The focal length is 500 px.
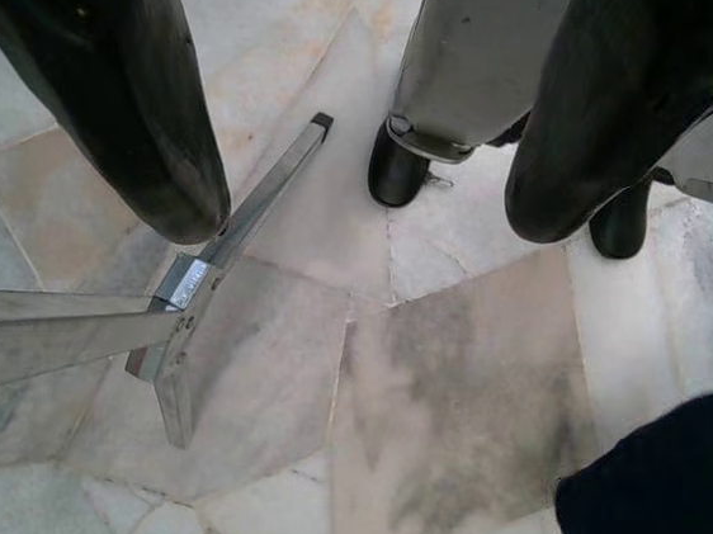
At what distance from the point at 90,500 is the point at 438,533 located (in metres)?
0.422

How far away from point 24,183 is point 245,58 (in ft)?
0.995

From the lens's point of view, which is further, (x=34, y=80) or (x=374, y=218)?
(x=374, y=218)

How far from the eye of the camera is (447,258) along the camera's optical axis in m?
0.629

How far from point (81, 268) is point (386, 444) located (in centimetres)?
42.5

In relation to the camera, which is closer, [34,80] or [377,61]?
[34,80]

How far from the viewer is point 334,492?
2.036ft

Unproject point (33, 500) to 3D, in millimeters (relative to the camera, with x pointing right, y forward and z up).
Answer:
(-384, 602, -278)

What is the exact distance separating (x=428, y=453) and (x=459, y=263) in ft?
0.780

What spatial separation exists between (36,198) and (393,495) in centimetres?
56.2

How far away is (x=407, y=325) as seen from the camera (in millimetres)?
626

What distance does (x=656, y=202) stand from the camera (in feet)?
2.112

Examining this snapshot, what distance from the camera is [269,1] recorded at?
0.618 meters

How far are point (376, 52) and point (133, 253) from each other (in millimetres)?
383

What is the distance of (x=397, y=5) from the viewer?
0.628 metres

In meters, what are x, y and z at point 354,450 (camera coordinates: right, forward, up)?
(-0.003, 0.622, -0.224)

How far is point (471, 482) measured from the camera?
630mm

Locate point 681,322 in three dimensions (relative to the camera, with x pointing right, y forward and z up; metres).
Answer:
(0.412, 0.642, -0.071)

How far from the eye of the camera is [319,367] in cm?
62.0

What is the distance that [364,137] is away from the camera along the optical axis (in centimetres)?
62.3

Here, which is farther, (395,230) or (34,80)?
(395,230)
